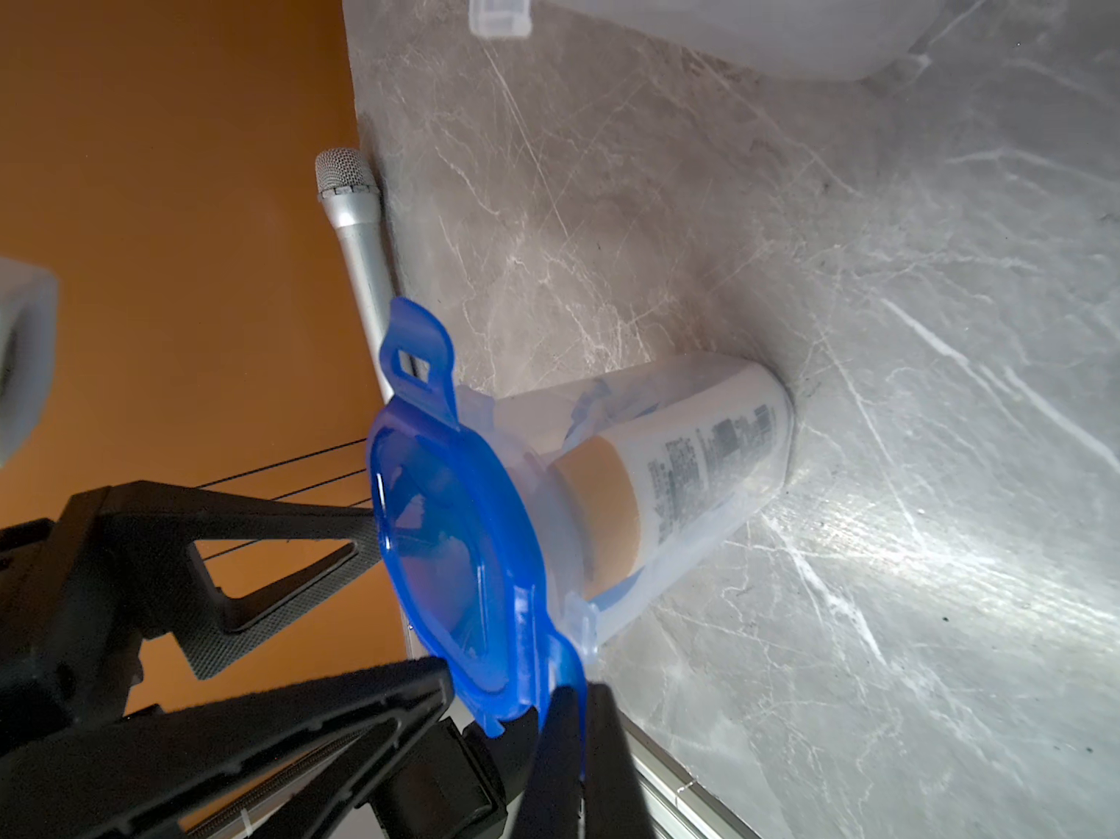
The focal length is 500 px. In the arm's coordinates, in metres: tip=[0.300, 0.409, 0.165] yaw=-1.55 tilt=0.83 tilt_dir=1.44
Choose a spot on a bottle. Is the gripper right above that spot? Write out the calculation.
Bottle: pixel (693, 449)
Spot straight below the gripper: (870, 476)
Offset right in the picture ≈ -0.033 m
Offset up in the picture ≈ 0.020 m
Picture right, in the arm's axes = (cos(yaw), sin(yaw)) = (cos(-1.55), sin(-1.55)) = (0.021, -1.000)
Picture up, in the arm's axes = (-sin(yaw), cos(yaw)) = (1.000, 0.021)
Move = offset right × picture right + offset up × picture up = -0.033 × (0.021, -1.000) + 0.020 × (1.000, 0.021) = (0.019, 0.033) m
Goal = tip + move = (0.300, 0.409) + (0.019, 0.033) = (0.319, 0.442) m
Length of the move = √(0.019² + 0.033²) = 0.038 m
Lined up (within 0.02 m)? 0.038 ≥ 0.02, so no
